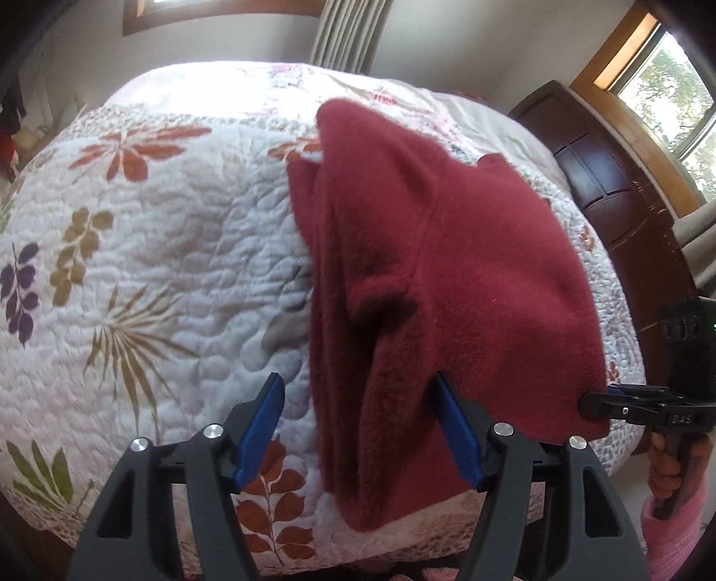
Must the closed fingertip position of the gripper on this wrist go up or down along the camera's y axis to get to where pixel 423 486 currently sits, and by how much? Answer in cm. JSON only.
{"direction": "down", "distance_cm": 5.3}

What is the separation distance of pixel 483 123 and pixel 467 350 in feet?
3.662

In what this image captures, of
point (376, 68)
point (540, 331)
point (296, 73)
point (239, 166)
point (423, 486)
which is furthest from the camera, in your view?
point (376, 68)

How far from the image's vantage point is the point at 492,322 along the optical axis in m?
0.130

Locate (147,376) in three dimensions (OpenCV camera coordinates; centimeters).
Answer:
(-13.6, 4.6, 13.4)

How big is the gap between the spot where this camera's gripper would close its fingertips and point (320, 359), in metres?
0.021

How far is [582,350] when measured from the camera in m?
0.146

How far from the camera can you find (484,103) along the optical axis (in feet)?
4.419

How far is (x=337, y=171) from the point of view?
0.127 metres

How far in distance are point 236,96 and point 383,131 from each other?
836mm

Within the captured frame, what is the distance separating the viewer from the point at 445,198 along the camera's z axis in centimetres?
15.2

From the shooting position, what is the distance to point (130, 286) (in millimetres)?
149

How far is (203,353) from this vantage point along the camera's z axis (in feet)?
0.505

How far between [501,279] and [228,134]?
0.965 ft

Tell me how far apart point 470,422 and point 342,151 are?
138mm

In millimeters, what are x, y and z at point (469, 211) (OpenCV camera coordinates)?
(69, -58, 154)

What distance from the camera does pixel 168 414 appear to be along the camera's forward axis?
131 mm

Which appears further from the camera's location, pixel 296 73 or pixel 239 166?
pixel 296 73

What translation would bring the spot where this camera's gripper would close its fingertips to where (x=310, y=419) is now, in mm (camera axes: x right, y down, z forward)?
(-27, 32, 16)

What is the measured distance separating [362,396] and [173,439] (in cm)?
12.4

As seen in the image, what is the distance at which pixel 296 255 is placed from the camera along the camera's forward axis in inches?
7.38

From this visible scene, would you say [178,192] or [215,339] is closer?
[215,339]

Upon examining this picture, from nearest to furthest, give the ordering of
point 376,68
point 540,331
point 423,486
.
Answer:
1. point 423,486
2. point 540,331
3. point 376,68

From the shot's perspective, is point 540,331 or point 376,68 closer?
point 540,331

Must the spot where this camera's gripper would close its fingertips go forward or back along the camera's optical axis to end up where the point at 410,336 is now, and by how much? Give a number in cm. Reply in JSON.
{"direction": "back", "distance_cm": 2.5}

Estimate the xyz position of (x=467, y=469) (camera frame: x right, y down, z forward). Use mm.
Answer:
(33, 51, 68)

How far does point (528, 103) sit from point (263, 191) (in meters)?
1.681
